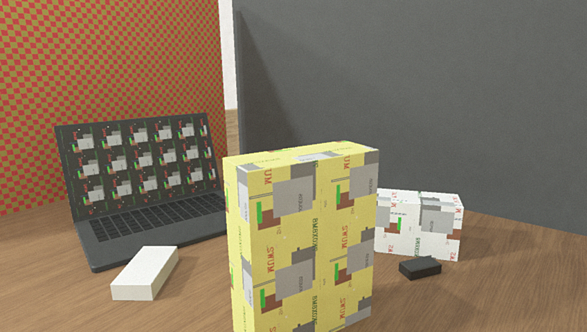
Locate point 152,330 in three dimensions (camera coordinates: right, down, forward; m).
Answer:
(-0.168, 0.195, 0.438)

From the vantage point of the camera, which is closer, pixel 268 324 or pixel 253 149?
pixel 268 324

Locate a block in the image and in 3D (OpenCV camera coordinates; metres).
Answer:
[419, 268], at (0.182, 0.147, 0.532)

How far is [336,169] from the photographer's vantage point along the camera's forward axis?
1.235 feet

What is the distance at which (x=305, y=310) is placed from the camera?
0.399 meters

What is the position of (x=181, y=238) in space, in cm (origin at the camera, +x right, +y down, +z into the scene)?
(-19.6, 12.7, 64.0)

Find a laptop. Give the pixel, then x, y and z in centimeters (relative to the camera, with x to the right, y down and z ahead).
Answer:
[141,185], at (-32.5, 4.2, 78.7)

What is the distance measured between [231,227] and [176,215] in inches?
15.61

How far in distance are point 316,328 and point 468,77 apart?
2.117ft

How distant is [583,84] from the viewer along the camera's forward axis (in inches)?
26.86

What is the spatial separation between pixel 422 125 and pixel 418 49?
0.582ft

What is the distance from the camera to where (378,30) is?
904 mm

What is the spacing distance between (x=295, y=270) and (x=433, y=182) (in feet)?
2.053

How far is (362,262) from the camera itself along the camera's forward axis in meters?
0.428

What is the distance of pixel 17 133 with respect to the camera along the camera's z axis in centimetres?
77.8

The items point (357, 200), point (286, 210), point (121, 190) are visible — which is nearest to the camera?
point (286, 210)

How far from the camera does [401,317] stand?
0.456m

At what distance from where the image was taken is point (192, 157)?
2.803ft

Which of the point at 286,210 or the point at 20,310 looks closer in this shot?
the point at 286,210

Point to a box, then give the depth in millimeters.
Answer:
[418,223], 580 millimeters
